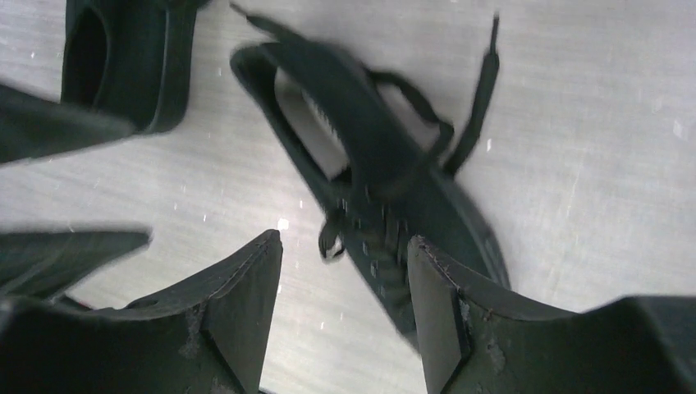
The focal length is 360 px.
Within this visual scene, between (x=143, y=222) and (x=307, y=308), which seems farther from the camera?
(x=143, y=222)

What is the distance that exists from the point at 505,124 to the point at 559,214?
0.218 feet

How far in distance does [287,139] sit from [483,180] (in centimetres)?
12.8

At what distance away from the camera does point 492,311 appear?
64 mm

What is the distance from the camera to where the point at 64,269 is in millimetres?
161

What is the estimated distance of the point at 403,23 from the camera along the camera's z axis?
22.2 cm

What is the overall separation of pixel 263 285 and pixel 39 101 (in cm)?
16.0

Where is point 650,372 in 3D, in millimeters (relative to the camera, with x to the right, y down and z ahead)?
(29, 17, 34)

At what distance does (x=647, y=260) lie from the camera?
21.1 centimetres

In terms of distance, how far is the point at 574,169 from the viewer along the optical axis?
0.211m

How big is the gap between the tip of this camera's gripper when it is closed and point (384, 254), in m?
0.067

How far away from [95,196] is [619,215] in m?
0.462

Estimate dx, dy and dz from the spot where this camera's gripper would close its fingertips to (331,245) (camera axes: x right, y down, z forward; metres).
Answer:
(-0.009, 0.012, 0.073)

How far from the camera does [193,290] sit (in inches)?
3.24

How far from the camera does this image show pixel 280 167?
0.283 m

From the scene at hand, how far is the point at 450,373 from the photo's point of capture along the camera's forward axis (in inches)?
3.33

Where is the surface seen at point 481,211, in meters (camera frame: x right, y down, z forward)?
(0.088, 0.009, 0.238)

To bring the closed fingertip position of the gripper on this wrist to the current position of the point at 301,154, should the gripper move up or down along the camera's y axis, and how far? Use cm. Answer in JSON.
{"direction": "up", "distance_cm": 4.2}

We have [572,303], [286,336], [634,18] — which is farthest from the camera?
[286,336]

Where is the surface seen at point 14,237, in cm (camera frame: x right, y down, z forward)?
(-13.2, 1.6, 13.9)

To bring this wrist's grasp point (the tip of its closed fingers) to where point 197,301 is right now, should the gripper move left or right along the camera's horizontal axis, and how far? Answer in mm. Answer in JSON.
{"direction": "left", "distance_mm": 28}

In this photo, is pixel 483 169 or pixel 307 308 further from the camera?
pixel 307 308

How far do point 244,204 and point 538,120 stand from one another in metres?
0.231

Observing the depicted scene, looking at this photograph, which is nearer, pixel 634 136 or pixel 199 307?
pixel 199 307

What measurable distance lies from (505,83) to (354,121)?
0.313ft

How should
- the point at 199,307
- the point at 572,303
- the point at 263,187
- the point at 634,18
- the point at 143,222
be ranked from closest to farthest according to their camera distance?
the point at 199,307
the point at 634,18
the point at 572,303
the point at 263,187
the point at 143,222

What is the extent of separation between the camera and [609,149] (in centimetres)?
20.2
